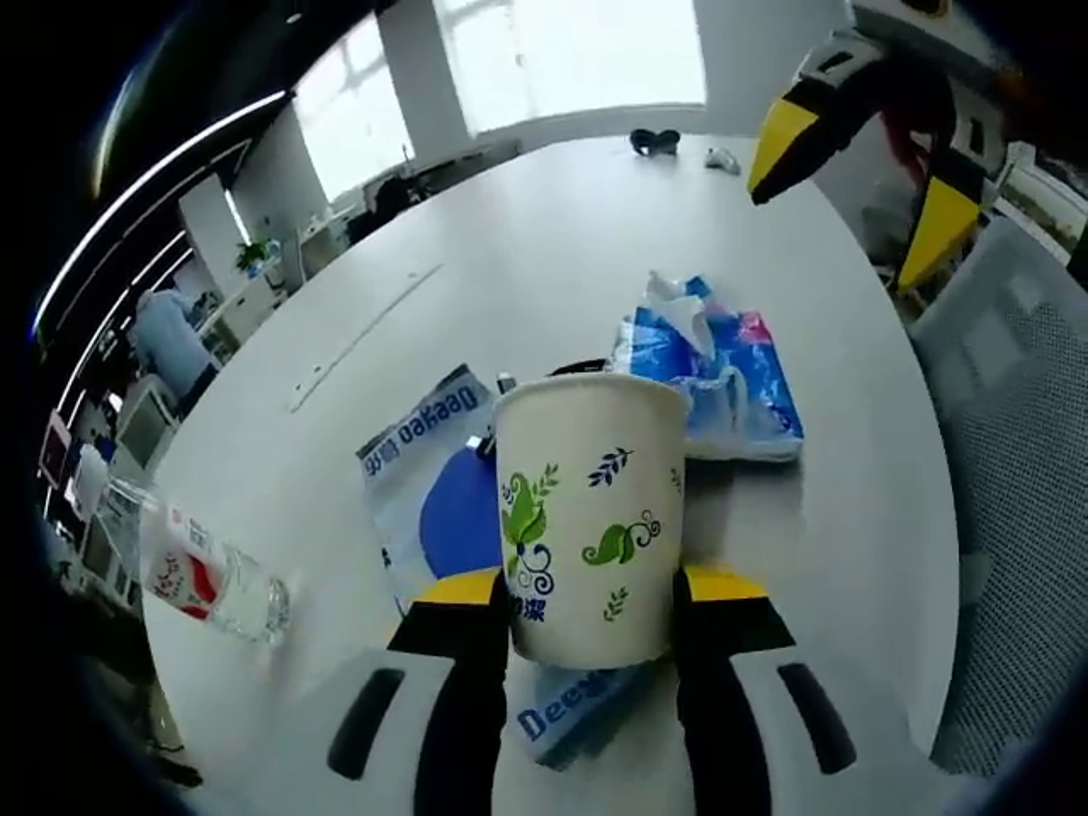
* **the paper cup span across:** 2.1 inches
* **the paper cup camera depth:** 3.6 inches
